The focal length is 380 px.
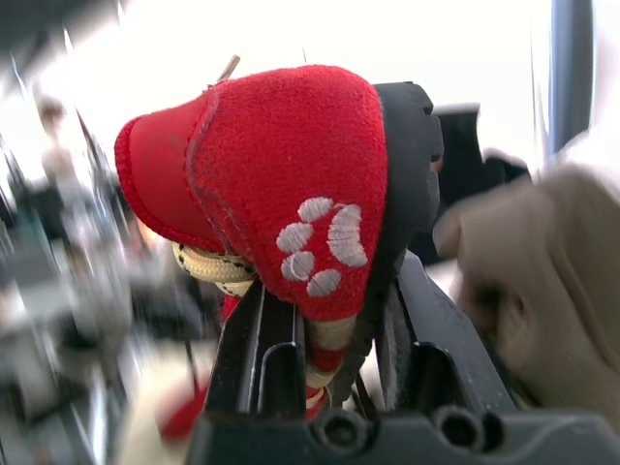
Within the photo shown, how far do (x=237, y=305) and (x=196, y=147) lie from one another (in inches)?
1.12

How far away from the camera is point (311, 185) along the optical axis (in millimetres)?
61

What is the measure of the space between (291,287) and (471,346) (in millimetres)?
31

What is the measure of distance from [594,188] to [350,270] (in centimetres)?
15.0

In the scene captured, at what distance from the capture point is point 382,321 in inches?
2.86

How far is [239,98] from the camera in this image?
64mm

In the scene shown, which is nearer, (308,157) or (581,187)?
(308,157)

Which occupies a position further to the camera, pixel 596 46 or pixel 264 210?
pixel 596 46

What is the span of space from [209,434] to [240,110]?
49 mm

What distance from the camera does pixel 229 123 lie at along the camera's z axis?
0.063 m

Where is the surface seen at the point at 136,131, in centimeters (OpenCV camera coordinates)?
(-3.6, -2.1, 7.7)

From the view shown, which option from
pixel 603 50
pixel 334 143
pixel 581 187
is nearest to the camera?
pixel 334 143

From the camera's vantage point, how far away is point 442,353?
0.195ft

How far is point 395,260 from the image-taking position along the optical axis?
0.223 ft

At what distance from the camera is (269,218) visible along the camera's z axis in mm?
62

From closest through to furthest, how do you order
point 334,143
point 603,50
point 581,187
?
point 334,143, point 581,187, point 603,50

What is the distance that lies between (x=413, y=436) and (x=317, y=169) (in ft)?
0.132

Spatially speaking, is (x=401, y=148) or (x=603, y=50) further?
(x=603, y=50)

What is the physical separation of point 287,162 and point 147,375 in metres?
0.645

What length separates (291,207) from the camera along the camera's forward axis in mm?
62

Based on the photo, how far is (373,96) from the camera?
6.3cm

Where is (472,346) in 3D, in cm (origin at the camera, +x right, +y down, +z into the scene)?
(2.6, 1.8, 6.0)

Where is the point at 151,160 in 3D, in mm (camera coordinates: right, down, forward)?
(-31, -14, 74)
